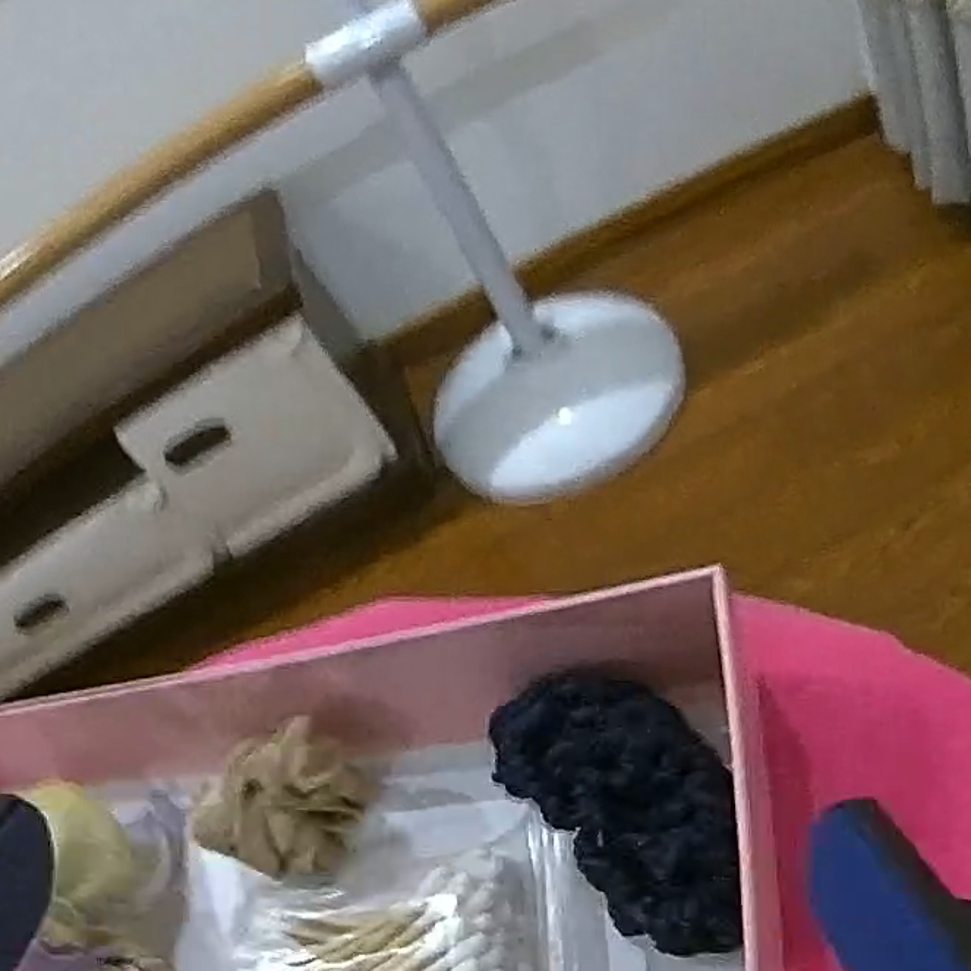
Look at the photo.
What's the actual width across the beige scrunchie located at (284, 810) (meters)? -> 0.039 m
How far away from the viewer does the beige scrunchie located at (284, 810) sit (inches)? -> 9.1 in
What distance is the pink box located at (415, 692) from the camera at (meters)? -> 0.227 m
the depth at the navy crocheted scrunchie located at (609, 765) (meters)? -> 0.190 m
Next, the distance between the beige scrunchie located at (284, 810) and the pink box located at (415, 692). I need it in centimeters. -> 4.8 cm
